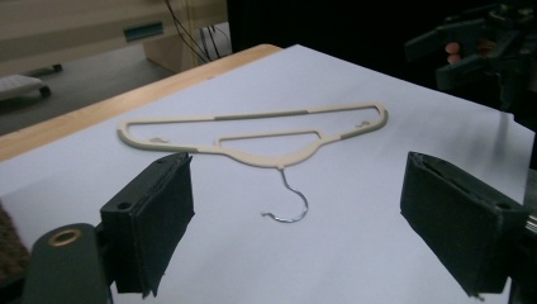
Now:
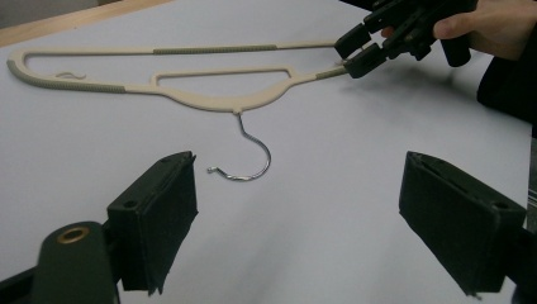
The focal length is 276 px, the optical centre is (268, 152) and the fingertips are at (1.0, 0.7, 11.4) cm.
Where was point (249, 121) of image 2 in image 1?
[291, 175]
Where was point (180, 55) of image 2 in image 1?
[234, 120]
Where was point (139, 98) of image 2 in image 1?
[208, 157]
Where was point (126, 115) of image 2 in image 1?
[200, 171]
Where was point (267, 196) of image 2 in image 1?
[306, 235]
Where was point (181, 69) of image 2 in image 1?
[236, 132]
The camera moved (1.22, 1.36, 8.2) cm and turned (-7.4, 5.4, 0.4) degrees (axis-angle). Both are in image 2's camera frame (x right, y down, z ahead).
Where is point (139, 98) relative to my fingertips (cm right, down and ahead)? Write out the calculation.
Same point in image 1: (208, 157)
Lens distortion: small
With the camera's turn undone = (208, 157) rotated by (7.4, -5.4, -0.4) degrees = (180, 121)
Parallax in x = 180 - 139 = 41 px
Pixels from centre = 180 - 268 = -88 px
Depth = (focal length × move right - pixels from centre × move ahead) / parallax = (276 × 1.22 - (-88) × 8.2) / 41 = (336.72 - (-721.6)) / 41 = 1058.32 / 41 = 25.8 cm
Right of the camera = (x - centre x) × depth / focal length = (139 - 268) × 25.8 / 276 = -12.1 cm
Down from the camera = (y - centre y) × depth / focal length = (98 - 152) × 25.8 / 276 = -5.0 cm
From the fingertips = (right, down, depth) - fingertips = (-12.1, -5.0, 25.8) - (1.0, 0.7, 11.4) = (-13.1, -5.7, 14.4) cm
Between the fingers? no
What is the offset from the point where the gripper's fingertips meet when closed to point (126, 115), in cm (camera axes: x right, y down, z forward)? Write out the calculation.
Same point in image 1: (200, 171)
Lens distortion: small
With the camera's turn undone = (200, 171) rotated by (7.4, -5.4, -0.4) degrees = (172, 136)
Parallax in x = 172 - 126 = 46 px
Pixels from centre = 172 - 268 = -96 px
Depth = (focal length × move right - pixels from centre × move ahead) / parallax = (276 × 1.22 - (-96) × 8.2) / 46 = (336.72 - (-787.2)) / 46 = 1123.92 / 46 = 24.4 cm
Right of the camera ≈ -12.8 cm
Down from the camera ≈ -3.2 cm
From the fingertips = (right, down, depth) - fingertips = (-12.8, -3.2, 24.4) - (1.0, 0.7, 11.4) = (-13.8, -3.9, 13.0) cm
Between the fingers? no
